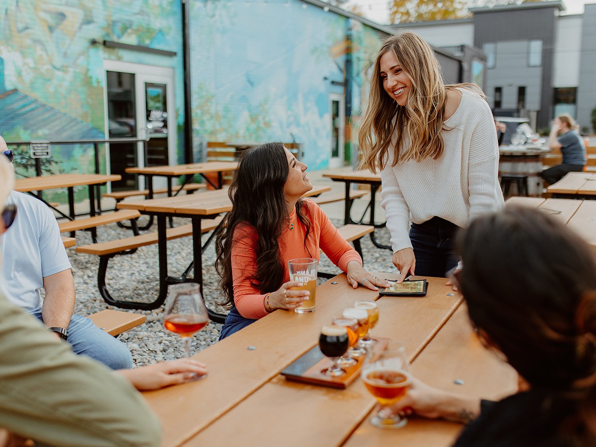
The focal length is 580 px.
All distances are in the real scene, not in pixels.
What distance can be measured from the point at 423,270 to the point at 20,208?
1.71 metres

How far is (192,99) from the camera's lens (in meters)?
10.6

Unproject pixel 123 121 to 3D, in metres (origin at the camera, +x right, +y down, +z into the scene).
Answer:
(-2.80, -1.63, 9.43)

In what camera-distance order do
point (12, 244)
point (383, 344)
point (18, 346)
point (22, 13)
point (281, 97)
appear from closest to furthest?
1. point (18, 346)
2. point (383, 344)
3. point (12, 244)
4. point (22, 13)
5. point (281, 97)

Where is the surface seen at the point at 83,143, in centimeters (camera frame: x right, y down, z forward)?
(-306, -114, 840)

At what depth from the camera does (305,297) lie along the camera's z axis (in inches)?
76.5

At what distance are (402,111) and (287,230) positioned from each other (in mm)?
755

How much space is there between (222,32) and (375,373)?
11.0m

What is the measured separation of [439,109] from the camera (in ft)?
7.92

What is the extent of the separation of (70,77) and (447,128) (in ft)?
24.0

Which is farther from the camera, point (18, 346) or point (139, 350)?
point (139, 350)

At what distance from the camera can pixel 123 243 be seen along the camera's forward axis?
14.9ft

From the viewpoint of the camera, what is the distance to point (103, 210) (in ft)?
27.9

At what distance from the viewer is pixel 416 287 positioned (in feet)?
7.42

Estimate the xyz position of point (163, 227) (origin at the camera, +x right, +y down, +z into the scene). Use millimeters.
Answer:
(-1007, 28, 4399)

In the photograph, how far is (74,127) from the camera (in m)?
8.52

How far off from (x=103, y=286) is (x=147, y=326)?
67 cm

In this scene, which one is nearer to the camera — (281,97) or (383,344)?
(383,344)

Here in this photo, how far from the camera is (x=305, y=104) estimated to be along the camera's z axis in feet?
47.3

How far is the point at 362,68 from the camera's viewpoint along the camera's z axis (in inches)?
638

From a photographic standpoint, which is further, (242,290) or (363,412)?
(242,290)

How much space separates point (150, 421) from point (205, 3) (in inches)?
426

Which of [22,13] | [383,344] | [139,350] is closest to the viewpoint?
[383,344]
